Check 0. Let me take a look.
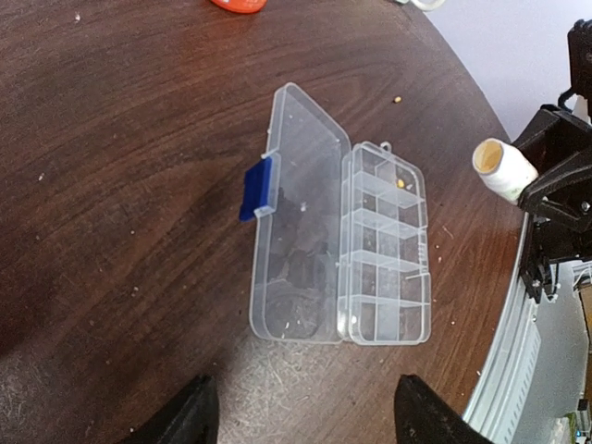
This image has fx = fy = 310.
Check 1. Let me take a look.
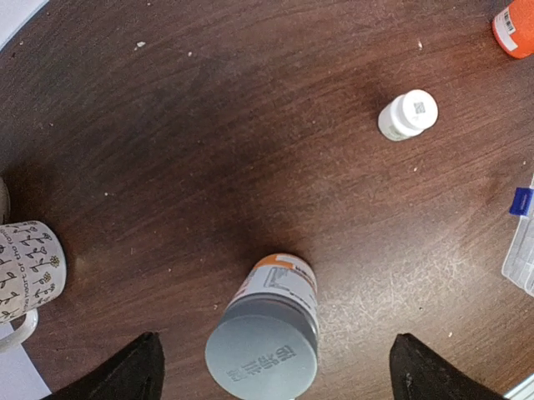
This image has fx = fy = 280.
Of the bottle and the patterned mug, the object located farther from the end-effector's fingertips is the patterned mug.
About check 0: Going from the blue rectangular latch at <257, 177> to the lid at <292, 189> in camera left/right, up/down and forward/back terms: 1.5 cm to the right, 0.4 cm down and 1.1 cm forward.
